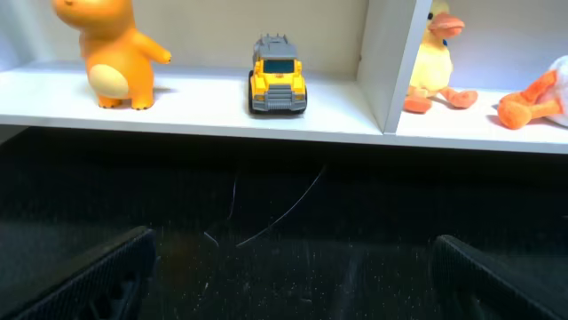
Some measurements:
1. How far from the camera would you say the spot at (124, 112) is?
The depth is 319 millimetres.
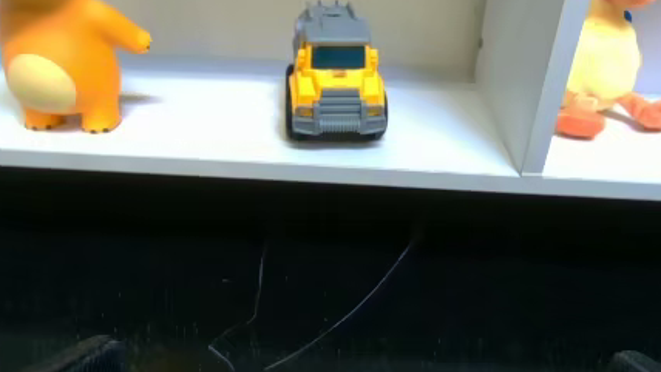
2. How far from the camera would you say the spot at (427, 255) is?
The depth is 365 millimetres.
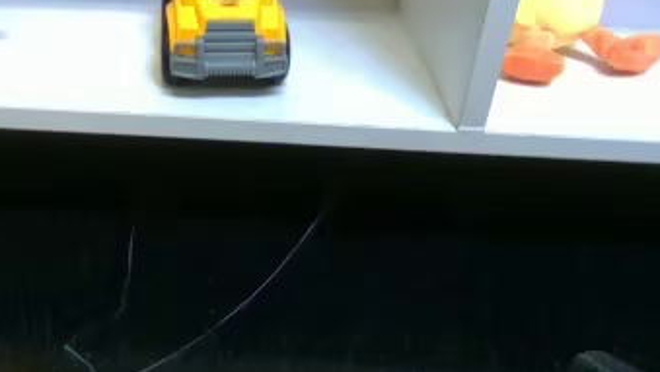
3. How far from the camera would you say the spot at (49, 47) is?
The depth is 338 millimetres.
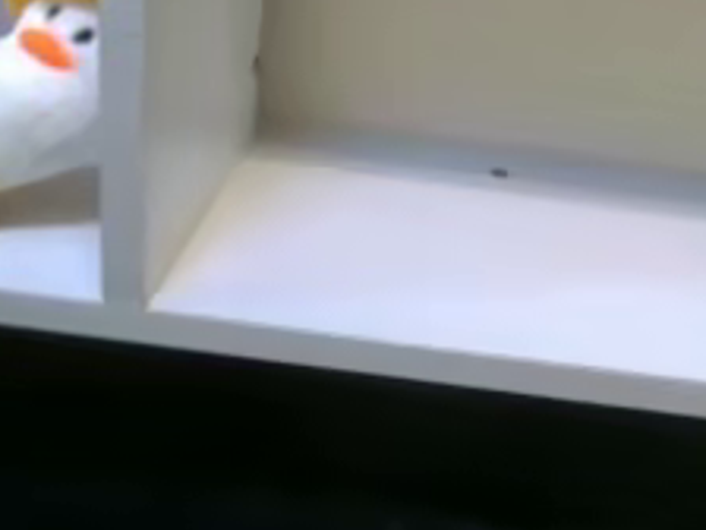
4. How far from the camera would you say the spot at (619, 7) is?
The depth is 459 millimetres.
